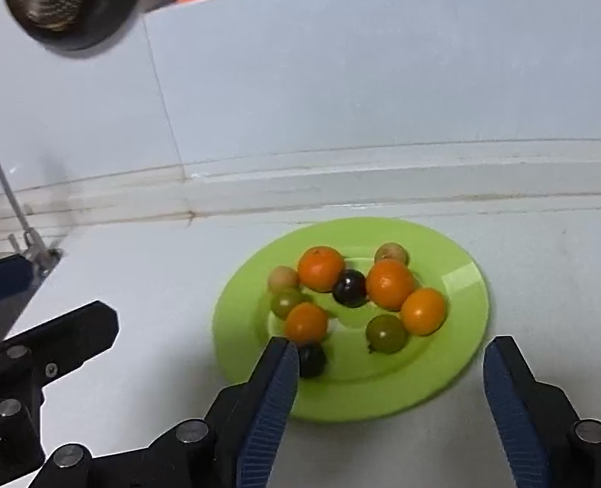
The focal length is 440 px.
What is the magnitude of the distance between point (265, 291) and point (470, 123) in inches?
10.36

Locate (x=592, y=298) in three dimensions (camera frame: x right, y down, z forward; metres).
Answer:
(0.238, 0.048, 0.306)

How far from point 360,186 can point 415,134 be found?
81 mm

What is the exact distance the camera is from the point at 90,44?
42.8 centimetres

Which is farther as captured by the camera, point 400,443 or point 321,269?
point 321,269

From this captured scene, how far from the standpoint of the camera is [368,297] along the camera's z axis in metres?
0.342

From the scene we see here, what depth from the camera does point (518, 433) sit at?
0.260 ft

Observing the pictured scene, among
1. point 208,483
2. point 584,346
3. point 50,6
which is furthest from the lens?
point 50,6

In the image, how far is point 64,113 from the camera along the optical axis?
500 millimetres

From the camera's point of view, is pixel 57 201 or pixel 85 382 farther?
pixel 57 201

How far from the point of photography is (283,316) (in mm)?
351

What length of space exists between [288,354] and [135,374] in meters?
0.283

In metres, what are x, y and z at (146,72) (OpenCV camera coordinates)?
(-0.179, -0.185, 0.449)

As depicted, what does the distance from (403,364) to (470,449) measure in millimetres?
78

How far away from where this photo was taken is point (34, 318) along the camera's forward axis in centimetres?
43.5

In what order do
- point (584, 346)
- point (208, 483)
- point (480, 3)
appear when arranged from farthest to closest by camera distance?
point (480, 3) > point (584, 346) > point (208, 483)

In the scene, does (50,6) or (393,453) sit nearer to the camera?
(393,453)

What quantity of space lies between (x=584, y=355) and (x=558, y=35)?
299 millimetres

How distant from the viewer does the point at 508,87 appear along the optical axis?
38.3cm

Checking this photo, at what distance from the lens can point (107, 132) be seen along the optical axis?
506 millimetres

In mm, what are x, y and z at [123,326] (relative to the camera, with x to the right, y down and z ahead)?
(-174, 79, 400)

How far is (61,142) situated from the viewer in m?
0.528

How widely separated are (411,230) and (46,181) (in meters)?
0.521
